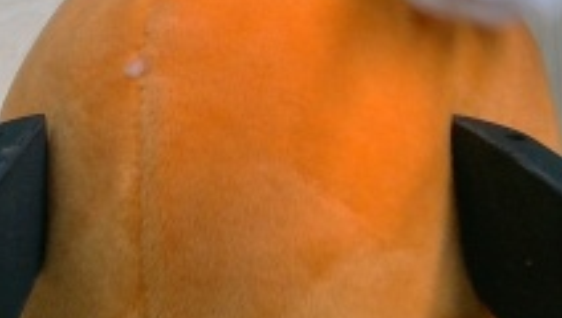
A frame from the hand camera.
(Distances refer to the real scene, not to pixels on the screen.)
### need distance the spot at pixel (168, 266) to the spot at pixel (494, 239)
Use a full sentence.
The direct distance between the spot at pixel (168, 266) and the spot at pixel (494, 239) works out to 4.5 cm.

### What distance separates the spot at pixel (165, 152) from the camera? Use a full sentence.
The distance between the lens and the spot at pixel (165, 152) is 7.8 cm.

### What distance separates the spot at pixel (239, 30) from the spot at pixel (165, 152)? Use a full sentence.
In the real scene, the spot at pixel (239, 30) and the spot at pixel (165, 152) are separated by 2.1 cm, point to point.

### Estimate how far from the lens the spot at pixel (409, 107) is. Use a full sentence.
In camera coordinates, the spot at pixel (409, 107) has a depth of 8.7 cm.

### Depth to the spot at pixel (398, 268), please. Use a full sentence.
In this image, the depth of the spot at pixel (398, 268) is roughly 8.4 cm.

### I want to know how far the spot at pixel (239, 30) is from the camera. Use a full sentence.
In this image, the depth of the spot at pixel (239, 30) is roughly 8.2 cm.

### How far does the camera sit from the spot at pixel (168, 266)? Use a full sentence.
Seen from the camera, the spot at pixel (168, 266) lies at a depth of 7.6 cm.

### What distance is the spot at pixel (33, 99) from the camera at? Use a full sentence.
Along the camera's viewing axis, the spot at pixel (33, 99) is 9.1 cm out.

